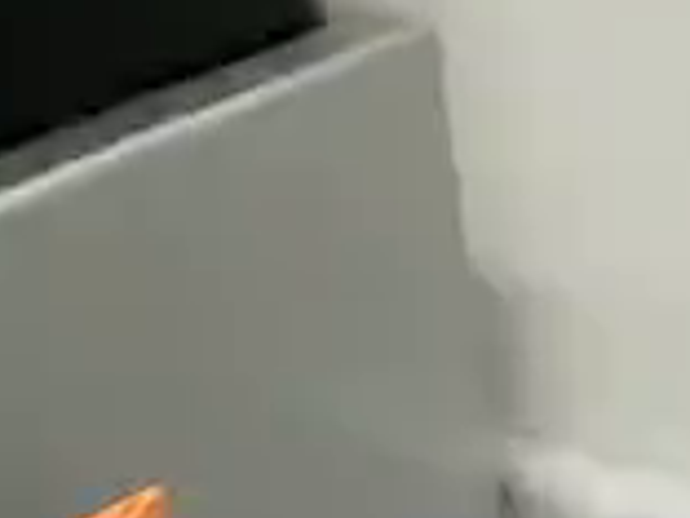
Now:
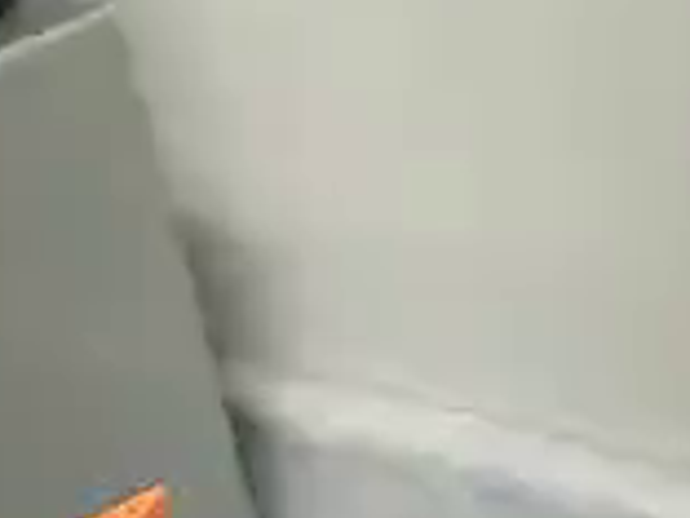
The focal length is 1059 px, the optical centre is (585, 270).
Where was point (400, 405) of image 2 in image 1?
[682, 484]
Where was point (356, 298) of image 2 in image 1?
[642, 361]
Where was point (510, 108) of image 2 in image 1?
out of view
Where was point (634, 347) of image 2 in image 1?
out of view
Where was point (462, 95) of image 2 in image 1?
out of view
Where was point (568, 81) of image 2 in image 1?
out of view
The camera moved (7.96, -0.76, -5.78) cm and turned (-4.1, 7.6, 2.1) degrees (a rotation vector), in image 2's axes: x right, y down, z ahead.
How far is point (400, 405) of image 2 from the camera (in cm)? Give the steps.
Same point in image 1: (682, 484)
Lens distortion: small
Corrected for the turn = (682, 484) rotated by (4.1, -7.6, -2.1) degrees = (547, 404)
Shift in x = 547 - 400 = 147 px
Pixels from centre = 547 - 585 = -38 px
Depth = (focal length * move right - pixels from centre * move ahead) / shift = (1059 * 7.96 - (-38) * (-5.78)) / 147 = (8429.64 - 219.64) / 147 = 8210 / 147 = 55.9 cm
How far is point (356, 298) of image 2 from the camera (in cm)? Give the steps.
Same point in image 1: (642, 361)
Lens distortion: small
Corrected for the turn = (642, 361) rotated by (4.1, -7.6, -2.1) degrees = (503, 285)
Shift in x = 503 - 356 = 147 px
Pixels from centre = 503 - 585 = -82 px
Depth = (focal length * move right - pixels from centre * move ahead) / shift = (1059 * 7.96 - (-82) * (-5.78)) / 147 = (8429.64 - 473.96) / 147 = 7955.68 / 147 = 54.1 cm
